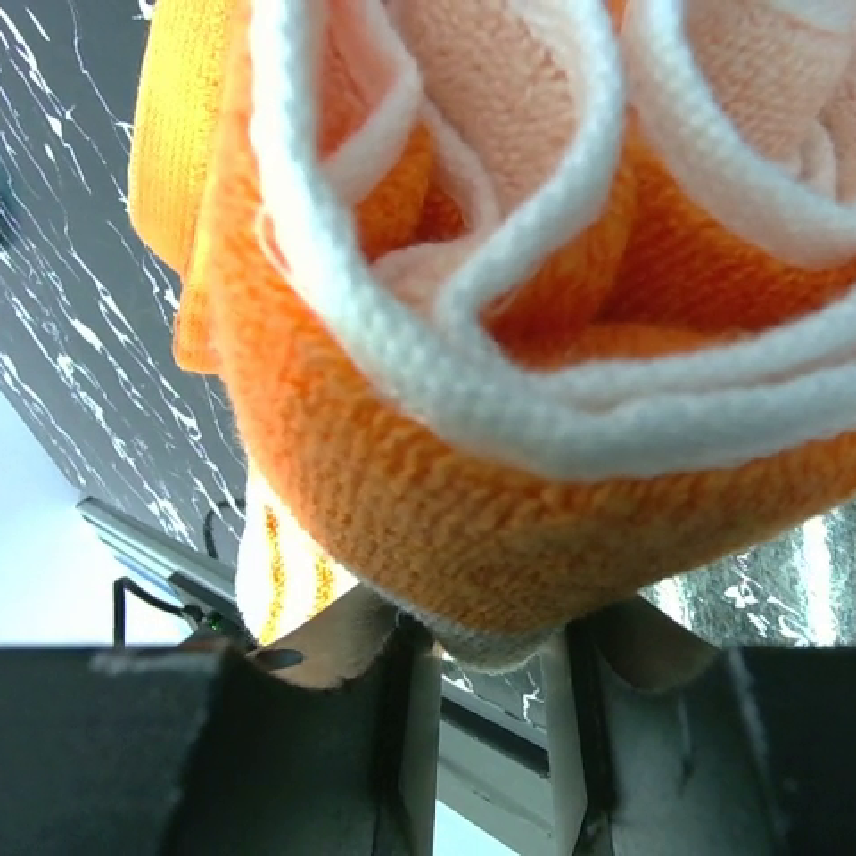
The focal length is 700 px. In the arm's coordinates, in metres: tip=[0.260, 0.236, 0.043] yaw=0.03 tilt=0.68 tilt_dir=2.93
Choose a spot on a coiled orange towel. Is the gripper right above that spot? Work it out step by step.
Coiled orange towel: at (584, 304)
Going straight down, the gripper lands at: (587, 436)
Offset right in the picture ≈ 0.032 m
Offset up in the picture ≈ 0.077 m
Picture right, in the arm's axes = (cos(yaw), sin(yaw)) = (cos(0.03), sin(0.03)) = (1.000, 0.030)
Picture up, in the arm's axes = (-sin(yaw), cos(yaw)) = (-0.030, 1.000)
Move = offset right × picture right + offset up × picture up = 0.032 × (1.000, 0.030) + 0.077 × (-0.030, 1.000) = (0.030, 0.078) m
Goal = tip + move = (0.260, 0.236) + (0.030, 0.078) = (0.290, 0.314) m
Length of the move = √(0.030² + 0.078²) = 0.084 m
Lined up (within 0.02 m)? 0.084 ≥ 0.02, so no
